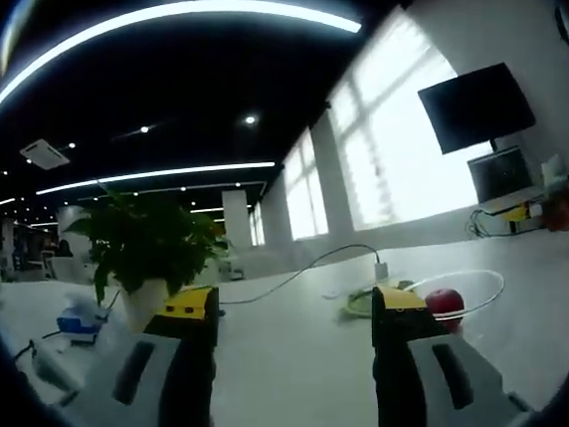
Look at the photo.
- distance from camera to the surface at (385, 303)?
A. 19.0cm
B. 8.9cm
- B. 8.9cm
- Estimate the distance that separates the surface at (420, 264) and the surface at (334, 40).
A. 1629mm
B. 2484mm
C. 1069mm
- B. 2484mm
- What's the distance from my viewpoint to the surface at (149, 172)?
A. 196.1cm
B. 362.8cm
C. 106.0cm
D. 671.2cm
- B. 362.8cm
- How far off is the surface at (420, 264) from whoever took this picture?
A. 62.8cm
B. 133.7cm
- A. 62.8cm
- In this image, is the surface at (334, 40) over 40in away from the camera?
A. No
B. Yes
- B. Yes
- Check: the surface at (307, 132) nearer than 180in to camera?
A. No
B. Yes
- B. Yes
